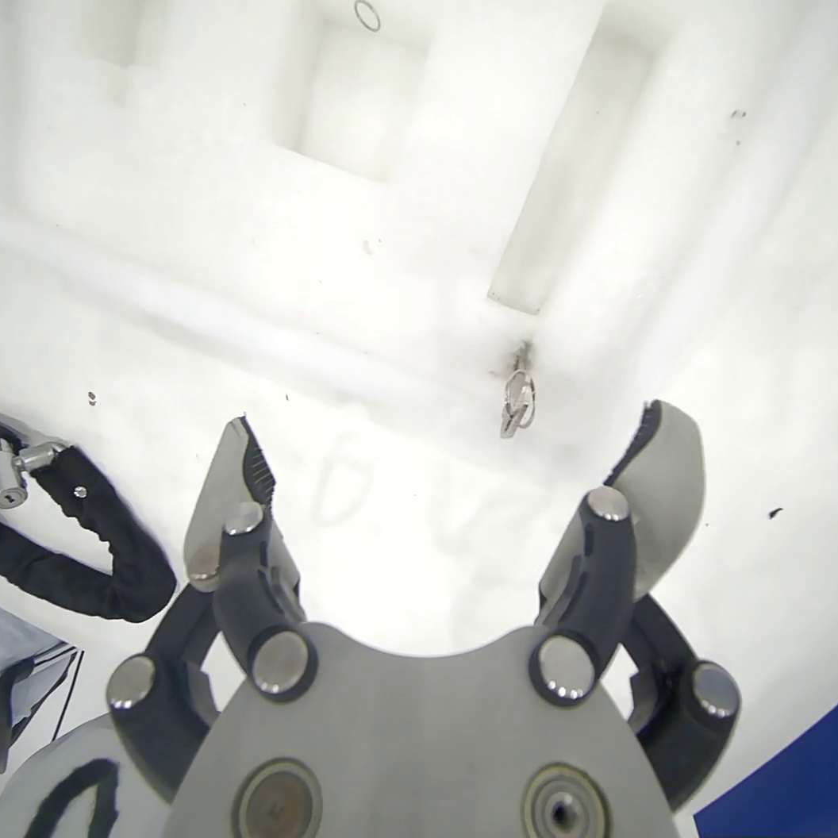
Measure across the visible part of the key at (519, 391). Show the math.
True size ≈ 2.6 cm
Edges: (515, 431), (523, 368)
Size in pixels = sqrt((523 - 515)^2 + (431 - 368)^2) = 64 px
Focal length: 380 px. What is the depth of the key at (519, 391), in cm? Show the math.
Distance from the camera = focal length * true size / size in pixels = 380 * 2.6 / 64 = 15.4 cm
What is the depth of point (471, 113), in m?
0.128
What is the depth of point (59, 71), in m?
0.136
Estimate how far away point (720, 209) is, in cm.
12.4
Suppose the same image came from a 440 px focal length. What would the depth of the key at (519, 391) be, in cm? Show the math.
Distance from the camera = focal length * true size / size in pixels = 440 * 2.6 / 64 = 17.9 cm
